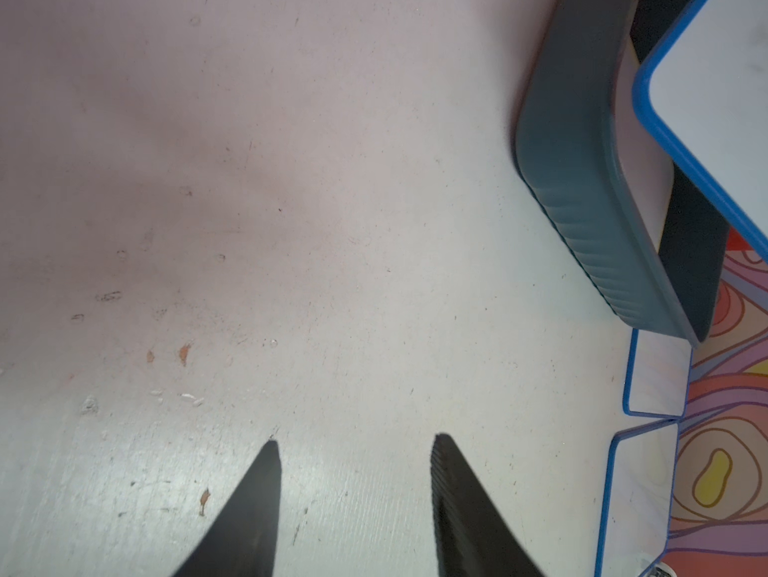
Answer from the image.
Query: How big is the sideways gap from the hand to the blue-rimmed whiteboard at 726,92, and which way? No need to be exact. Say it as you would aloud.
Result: Right: twenty-one centimetres
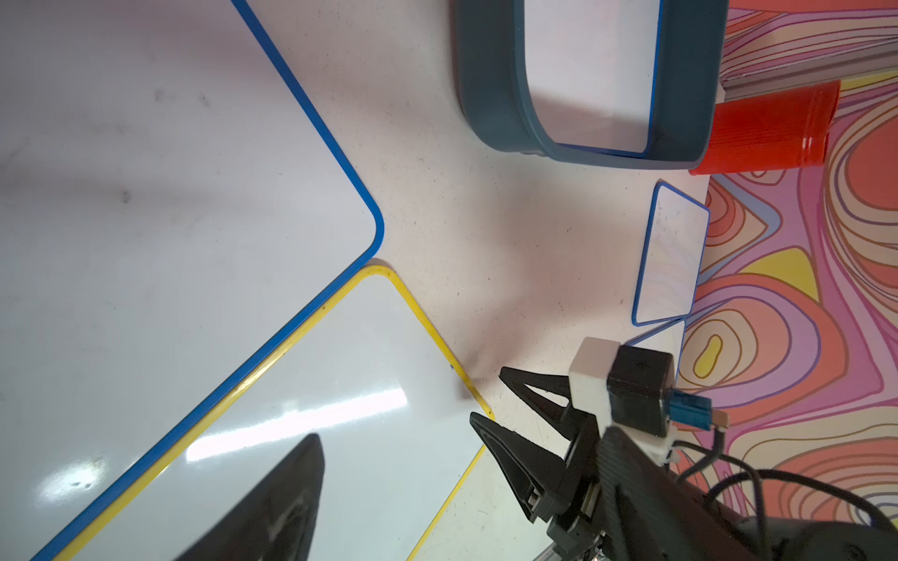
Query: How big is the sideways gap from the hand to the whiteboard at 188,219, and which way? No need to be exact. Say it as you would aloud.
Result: Left: twelve centimetres
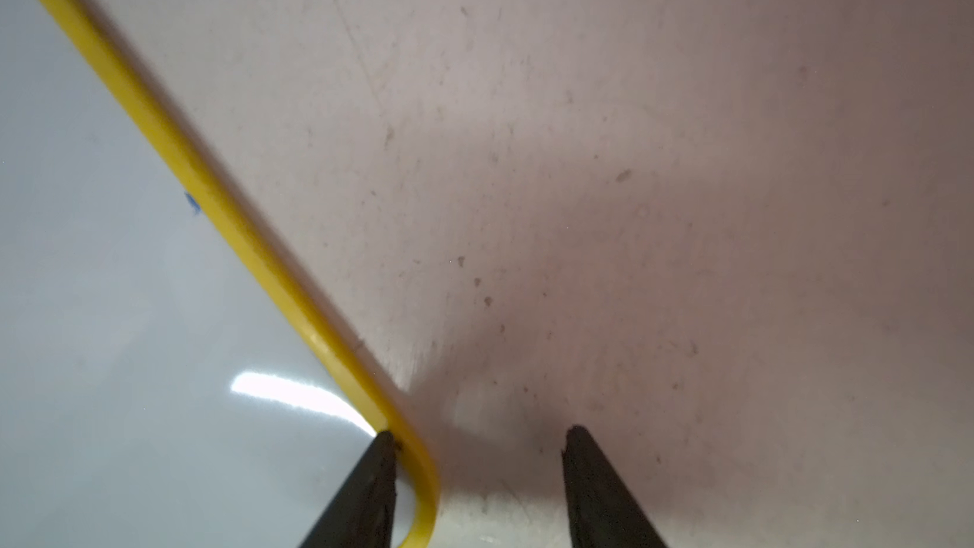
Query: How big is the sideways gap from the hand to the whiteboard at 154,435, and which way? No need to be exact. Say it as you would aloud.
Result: Left: nine centimetres
